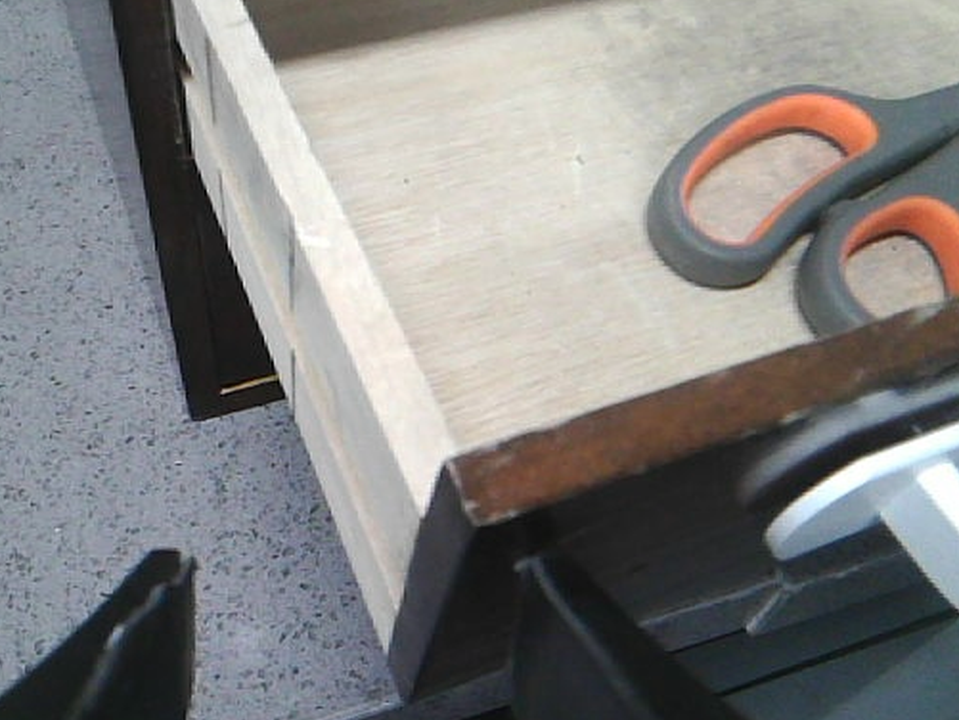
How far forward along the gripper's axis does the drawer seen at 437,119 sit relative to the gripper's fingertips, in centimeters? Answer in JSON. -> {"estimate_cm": 14.6}
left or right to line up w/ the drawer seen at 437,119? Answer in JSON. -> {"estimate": "right"}
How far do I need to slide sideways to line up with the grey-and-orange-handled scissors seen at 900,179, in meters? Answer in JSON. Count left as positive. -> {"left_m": -0.130}
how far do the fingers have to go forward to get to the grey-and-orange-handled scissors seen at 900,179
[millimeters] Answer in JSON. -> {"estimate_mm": 125}
